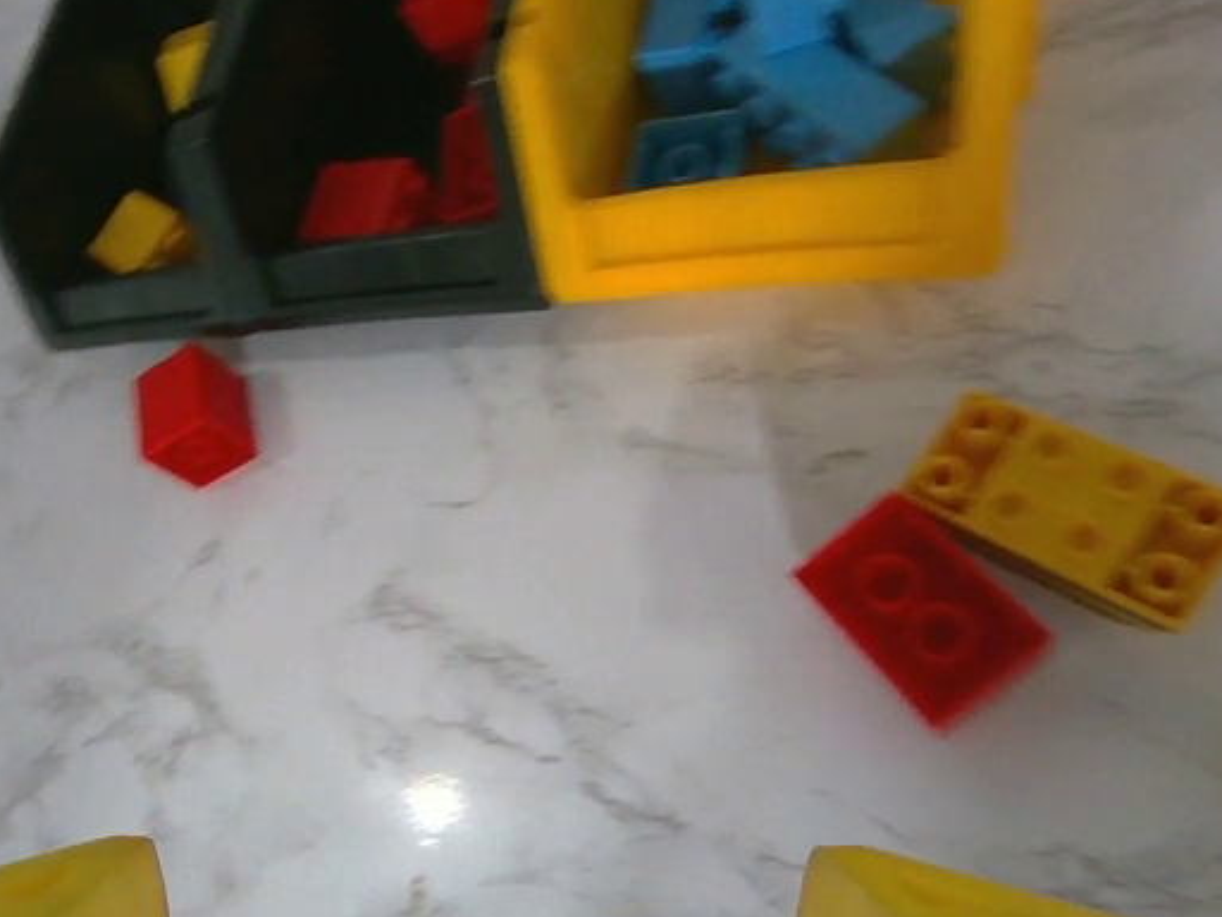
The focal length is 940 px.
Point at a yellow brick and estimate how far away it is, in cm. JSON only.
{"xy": [1132, 533], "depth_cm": 19.9}
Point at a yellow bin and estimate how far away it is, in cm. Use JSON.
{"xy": [924, 216], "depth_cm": 22.8}
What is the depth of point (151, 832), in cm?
32.2
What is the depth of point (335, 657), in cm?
31.1
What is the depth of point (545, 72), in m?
0.25
